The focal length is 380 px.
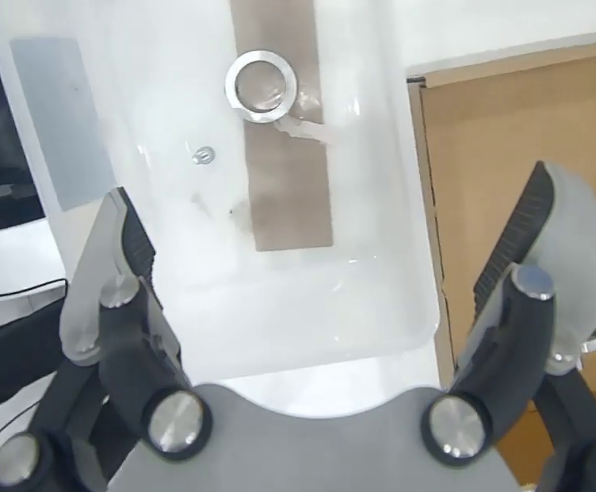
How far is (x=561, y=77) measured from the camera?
247 millimetres

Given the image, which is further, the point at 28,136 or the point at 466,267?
the point at 466,267

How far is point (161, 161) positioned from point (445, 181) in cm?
21.5

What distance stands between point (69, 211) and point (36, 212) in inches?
23.26

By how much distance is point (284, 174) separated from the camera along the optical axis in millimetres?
286

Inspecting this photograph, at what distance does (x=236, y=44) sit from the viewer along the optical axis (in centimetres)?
24.8

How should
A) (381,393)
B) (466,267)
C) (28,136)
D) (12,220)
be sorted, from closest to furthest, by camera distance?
(28,136) → (466,267) → (381,393) → (12,220)

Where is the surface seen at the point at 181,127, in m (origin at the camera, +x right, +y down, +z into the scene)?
(-0.084, -0.087, 0.272)

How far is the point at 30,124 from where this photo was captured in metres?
0.178

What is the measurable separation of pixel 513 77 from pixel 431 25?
0.228 feet

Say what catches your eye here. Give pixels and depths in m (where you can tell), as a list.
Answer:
- small bolt [204, 155]: 0.281 m
- metal ring [263, 83]
- grey strip [283, 163]: 0.283 m

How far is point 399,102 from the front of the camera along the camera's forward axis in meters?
0.178

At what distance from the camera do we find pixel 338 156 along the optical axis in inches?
11.06

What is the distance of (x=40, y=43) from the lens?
183 mm

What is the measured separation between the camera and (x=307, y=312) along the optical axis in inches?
13.14

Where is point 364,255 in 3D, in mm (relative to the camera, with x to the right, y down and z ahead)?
(57, 6, 313)

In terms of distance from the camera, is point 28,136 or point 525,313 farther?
point 28,136

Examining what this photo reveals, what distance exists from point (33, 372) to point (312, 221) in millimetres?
730
